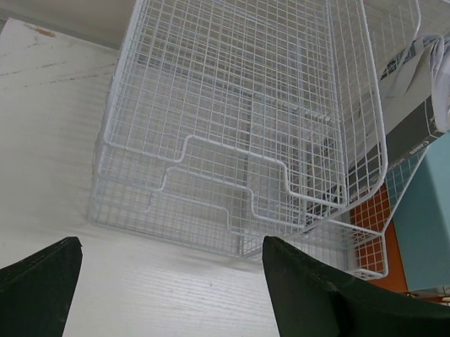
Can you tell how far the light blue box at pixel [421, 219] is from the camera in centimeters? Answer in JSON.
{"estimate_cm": 43.2}
